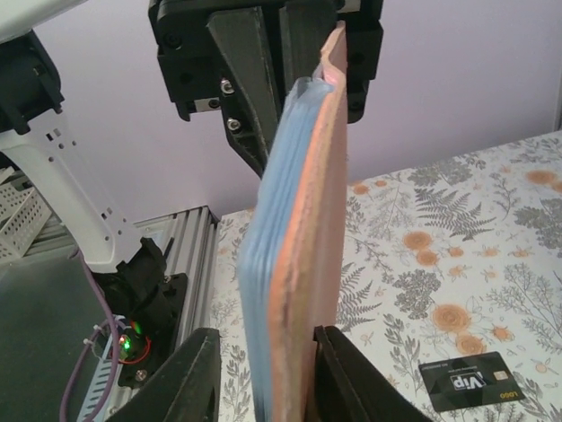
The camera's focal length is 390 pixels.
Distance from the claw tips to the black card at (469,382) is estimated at 39.2cm.
